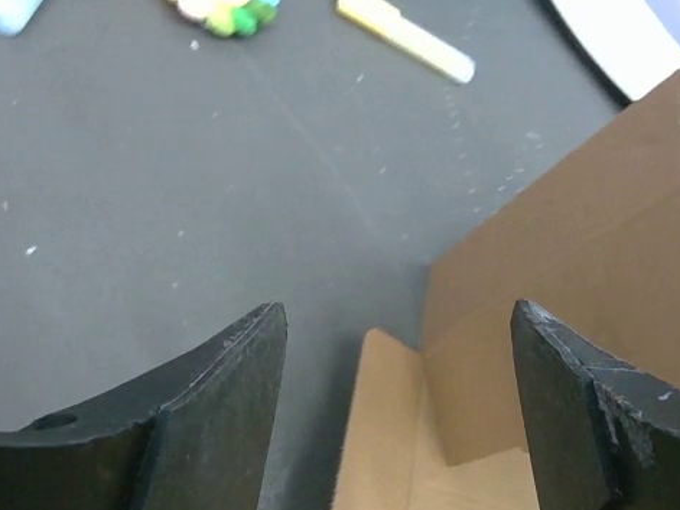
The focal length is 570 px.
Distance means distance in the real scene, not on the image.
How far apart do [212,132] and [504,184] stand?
21.4cm

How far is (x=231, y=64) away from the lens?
0.35 metres

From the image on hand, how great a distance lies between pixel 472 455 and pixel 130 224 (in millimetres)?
197

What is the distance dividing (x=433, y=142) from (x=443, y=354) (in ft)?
0.57

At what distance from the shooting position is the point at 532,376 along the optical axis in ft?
0.40

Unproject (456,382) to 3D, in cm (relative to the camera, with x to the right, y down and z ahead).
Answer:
(5.8, 6.3, 27.8)

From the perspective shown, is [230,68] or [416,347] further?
[230,68]

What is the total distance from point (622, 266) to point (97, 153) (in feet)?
0.80

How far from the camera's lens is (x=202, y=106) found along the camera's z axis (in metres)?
0.33

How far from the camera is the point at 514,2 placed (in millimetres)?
551

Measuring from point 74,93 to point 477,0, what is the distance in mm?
379

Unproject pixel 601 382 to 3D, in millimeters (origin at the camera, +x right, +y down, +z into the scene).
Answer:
(42, 20, 87)

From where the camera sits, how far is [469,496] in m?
0.28

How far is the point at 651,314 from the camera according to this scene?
6.99 inches

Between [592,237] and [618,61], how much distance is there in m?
0.46

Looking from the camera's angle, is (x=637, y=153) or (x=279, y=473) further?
(x=279, y=473)

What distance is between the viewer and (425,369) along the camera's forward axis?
0.29 metres

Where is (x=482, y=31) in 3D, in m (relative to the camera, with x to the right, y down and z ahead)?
(0.130, -0.203, 0.497)

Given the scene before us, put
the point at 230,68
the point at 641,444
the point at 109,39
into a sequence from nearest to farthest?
the point at 641,444 < the point at 109,39 < the point at 230,68

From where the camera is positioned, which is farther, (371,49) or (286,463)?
(371,49)

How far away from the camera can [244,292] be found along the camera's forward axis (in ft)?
0.93

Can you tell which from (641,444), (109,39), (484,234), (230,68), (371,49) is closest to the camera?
(641,444)

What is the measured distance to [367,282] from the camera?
1.044 ft
